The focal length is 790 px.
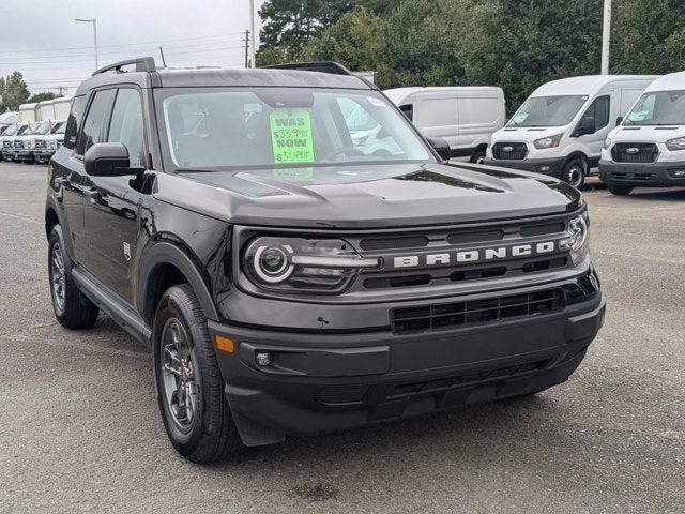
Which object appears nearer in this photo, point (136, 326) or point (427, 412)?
point (427, 412)

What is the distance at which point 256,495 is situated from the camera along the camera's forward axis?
3305 mm

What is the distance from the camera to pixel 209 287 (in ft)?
10.5

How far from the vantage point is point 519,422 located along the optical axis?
13.1 feet

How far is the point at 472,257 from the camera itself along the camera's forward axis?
3.14 metres

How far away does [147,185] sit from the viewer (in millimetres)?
3943

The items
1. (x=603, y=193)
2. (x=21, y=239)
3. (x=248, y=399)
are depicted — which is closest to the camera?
(x=248, y=399)

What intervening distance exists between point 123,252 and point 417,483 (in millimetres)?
1993

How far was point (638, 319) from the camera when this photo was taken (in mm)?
5969

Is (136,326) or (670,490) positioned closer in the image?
(670,490)

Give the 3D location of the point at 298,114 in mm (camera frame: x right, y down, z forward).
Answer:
(-254, -816, 4539)

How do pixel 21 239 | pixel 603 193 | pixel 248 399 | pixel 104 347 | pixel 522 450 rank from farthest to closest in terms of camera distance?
pixel 603 193, pixel 21 239, pixel 104 347, pixel 522 450, pixel 248 399

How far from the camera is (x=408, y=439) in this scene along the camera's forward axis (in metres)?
3.81

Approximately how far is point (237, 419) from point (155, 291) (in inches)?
36.5

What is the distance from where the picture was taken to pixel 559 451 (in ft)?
12.0

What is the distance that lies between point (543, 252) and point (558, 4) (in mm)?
22248

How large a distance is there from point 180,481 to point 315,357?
987 mm

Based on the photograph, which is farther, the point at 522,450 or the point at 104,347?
the point at 104,347

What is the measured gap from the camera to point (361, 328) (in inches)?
117

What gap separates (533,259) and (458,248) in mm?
395

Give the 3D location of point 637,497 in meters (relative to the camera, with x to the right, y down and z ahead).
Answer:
(1.20, 0.98, 3.23)

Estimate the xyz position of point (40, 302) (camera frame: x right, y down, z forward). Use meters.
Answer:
(-2.65, 0.40, 6.97)

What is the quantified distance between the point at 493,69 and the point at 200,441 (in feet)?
75.1
